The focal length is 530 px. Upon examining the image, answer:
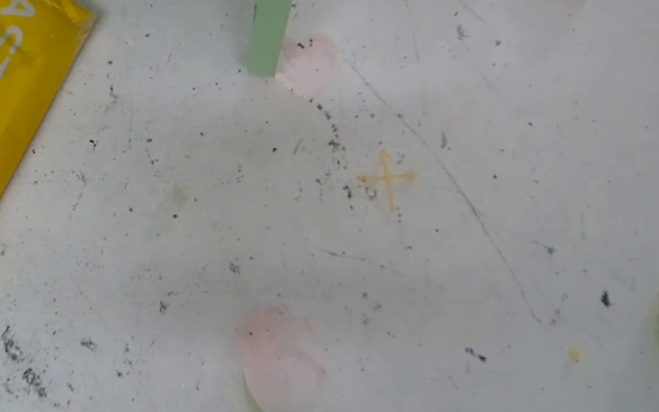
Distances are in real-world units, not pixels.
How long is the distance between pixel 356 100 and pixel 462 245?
2.96 inches

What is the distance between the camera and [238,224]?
0.241 meters

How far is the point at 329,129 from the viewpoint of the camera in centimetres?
26.0

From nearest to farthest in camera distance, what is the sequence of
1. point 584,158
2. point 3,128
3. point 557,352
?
point 3,128 → point 557,352 → point 584,158

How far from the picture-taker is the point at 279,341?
23.5cm

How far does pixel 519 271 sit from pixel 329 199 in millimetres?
83

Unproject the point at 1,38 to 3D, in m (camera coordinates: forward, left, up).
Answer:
(0.205, 0.145, 0.069)

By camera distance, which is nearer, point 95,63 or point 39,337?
point 39,337

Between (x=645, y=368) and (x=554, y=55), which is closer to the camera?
(x=645, y=368)

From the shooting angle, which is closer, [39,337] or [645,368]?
[39,337]

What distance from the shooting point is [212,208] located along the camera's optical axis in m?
0.239

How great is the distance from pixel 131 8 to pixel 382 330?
18.4cm

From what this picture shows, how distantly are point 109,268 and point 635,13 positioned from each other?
279 millimetres

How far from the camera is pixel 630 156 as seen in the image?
11.41 inches

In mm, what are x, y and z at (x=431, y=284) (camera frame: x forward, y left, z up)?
(255, -39, -30)

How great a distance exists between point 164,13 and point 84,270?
0.414 ft

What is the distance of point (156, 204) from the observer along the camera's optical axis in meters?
0.234

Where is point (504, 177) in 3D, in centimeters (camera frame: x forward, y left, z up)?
(27.4, -7.3, 1.3)

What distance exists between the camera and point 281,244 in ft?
0.799

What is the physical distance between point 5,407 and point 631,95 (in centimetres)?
31.1

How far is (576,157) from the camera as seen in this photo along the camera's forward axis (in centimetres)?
28.4

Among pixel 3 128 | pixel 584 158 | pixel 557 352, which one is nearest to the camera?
pixel 3 128

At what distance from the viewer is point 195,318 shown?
8.97 inches
